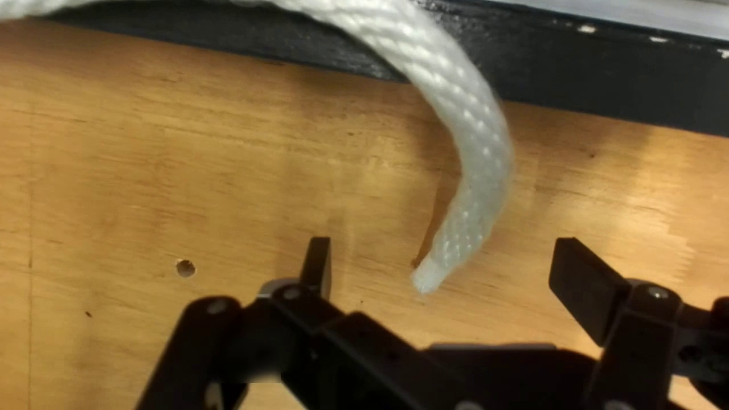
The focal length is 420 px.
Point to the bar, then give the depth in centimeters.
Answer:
(598, 73), 13.2 centimeters

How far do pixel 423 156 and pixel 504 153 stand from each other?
0.059 metres

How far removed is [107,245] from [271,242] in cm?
8.5

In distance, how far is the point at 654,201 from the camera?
0.654ft

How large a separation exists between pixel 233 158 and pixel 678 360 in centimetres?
18.5

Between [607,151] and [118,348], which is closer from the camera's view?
[607,151]

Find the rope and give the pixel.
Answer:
[470, 122]

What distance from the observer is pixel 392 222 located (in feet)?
0.679

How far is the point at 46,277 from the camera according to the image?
0.221 m

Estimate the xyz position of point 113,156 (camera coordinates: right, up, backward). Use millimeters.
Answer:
(-124, 25, -204)

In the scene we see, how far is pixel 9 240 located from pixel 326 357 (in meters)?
0.216

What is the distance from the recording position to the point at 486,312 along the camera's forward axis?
21.7 cm

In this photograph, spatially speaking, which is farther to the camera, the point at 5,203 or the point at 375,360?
the point at 5,203

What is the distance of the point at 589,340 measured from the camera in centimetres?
21.9

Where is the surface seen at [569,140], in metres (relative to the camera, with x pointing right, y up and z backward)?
(0.094, 0.031, -0.194)

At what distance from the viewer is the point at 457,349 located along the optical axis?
0.096 metres

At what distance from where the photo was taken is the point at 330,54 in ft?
0.442

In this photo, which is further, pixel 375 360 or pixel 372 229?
pixel 372 229

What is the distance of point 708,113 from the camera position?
133 mm
